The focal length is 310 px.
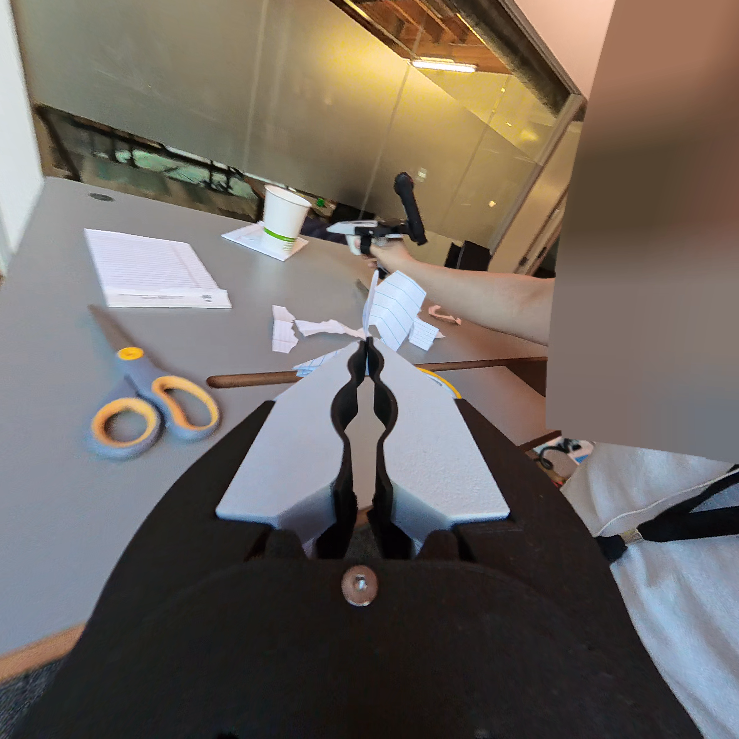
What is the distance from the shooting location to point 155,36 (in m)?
1.438

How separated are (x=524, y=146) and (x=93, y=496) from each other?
12.798 feet

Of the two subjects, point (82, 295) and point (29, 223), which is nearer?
point (82, 295)

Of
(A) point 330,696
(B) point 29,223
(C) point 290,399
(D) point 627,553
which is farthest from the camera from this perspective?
(B) point 29,223

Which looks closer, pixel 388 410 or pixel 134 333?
pixel 388 410

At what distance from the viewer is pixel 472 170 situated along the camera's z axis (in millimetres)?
2832

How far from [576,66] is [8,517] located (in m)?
4.136

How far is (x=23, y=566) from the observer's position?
0.515ft

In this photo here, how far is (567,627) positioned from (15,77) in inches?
90.93

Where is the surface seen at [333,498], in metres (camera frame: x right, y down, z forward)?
(-0.008, 0.029, 0.071)

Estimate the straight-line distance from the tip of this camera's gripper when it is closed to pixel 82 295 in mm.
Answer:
365

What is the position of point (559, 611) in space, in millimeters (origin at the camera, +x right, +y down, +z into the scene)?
(29, 37, 47)

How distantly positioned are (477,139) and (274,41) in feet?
5.749

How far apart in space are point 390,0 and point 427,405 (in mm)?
2863

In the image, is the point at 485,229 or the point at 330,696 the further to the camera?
the point at 485,229

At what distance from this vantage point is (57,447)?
0.206 meters

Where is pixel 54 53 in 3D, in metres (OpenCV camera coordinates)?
(-1.352, -1.354, 1.329)

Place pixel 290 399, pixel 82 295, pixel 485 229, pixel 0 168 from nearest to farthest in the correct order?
pixel 290 399 < pixel 82 295 < pixel 0 168 < pixel 485 229

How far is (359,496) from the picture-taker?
0.261 metres

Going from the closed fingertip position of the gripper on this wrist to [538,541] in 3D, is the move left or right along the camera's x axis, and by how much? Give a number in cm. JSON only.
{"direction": "right", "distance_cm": 3.3}

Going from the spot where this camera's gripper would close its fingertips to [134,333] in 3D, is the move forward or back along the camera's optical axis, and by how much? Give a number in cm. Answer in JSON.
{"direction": "forward", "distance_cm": 16.5}

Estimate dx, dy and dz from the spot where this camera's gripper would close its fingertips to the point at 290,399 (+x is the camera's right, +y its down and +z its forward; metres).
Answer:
(-0.024, 0.024, -0.056)

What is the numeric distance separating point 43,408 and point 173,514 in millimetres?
251

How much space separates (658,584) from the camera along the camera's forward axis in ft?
0.760

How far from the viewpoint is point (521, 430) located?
1.469ft

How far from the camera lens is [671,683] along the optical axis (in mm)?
212

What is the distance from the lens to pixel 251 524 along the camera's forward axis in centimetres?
6.3
